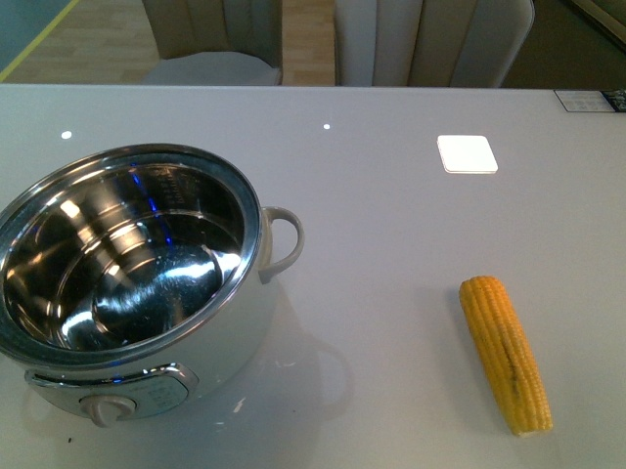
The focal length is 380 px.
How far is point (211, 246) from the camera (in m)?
0.43
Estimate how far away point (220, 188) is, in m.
0.39
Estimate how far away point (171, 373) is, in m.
0.30
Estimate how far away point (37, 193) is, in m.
0.37
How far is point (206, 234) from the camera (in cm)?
45.0
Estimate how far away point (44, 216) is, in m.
0.38
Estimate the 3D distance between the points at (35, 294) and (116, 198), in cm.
14.5
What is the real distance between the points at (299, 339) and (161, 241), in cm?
19.1
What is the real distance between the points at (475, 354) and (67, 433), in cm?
40.4
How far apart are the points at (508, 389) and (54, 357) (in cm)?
38.1
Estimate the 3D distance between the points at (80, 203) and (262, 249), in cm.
20.1
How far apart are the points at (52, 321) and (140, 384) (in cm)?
17.1
